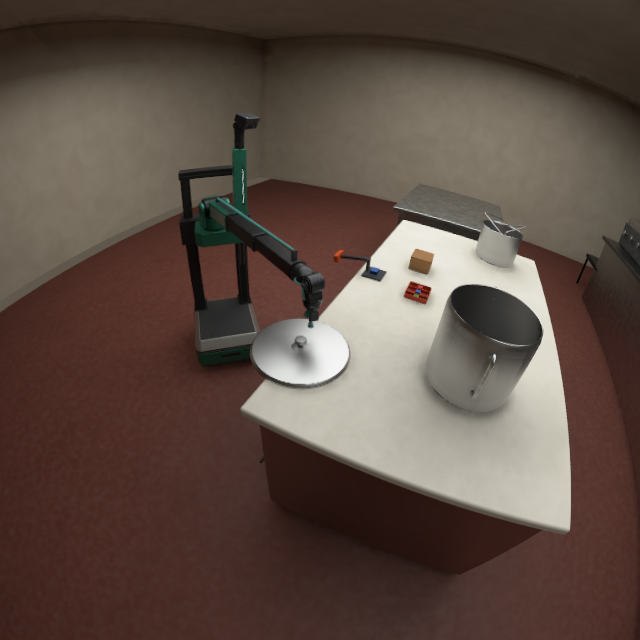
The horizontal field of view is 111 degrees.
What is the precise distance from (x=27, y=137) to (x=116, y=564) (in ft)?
14.040

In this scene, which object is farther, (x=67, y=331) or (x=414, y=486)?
(x=67, y=331)

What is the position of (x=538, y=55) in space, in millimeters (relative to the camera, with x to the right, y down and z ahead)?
(3178, -3847, 2950)

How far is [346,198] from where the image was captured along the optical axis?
5882mm

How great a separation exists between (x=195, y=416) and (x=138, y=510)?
71.5cm

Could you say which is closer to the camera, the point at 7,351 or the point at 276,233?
the point at 7,351

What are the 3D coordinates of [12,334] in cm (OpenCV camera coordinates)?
(-309.1, 14.6, 230.6)

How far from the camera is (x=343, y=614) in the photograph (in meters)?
1.081

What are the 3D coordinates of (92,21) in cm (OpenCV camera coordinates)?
(-286.5, -375.9, 220.5)

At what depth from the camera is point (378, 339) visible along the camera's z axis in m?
1.330

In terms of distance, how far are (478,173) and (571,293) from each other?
264.0cm

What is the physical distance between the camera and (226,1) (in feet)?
8.656

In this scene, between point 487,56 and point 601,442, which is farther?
point 487,56

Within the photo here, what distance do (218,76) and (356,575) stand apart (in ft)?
22.296

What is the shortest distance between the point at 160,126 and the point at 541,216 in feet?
21.487

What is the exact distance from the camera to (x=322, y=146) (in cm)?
598.1

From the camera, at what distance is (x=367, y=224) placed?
4.814m

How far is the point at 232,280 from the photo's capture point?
3.268 m

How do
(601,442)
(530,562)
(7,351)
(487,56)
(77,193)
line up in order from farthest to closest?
(487,56) > (77,193) > (7,351) > (601,442) > (530,562)

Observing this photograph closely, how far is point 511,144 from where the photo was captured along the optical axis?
4403 millimetres

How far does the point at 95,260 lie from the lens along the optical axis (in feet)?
11.579

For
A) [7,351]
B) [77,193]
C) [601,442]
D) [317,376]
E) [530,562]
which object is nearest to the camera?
[317,376]

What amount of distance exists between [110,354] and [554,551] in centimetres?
338.0
